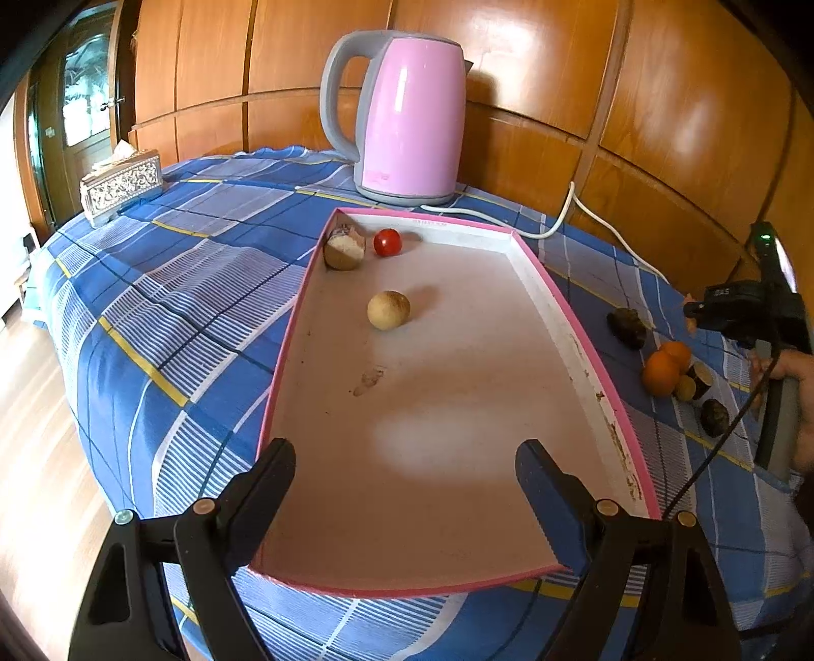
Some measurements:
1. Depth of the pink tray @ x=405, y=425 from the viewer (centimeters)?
15.7 cm.
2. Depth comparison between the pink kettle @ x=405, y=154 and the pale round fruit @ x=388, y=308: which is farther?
The pink kettle.
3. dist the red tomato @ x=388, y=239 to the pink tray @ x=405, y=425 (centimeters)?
16.8 cm.
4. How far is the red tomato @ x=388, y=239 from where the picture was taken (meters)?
0.256 m.
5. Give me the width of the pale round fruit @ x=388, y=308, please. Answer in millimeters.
26 mm.
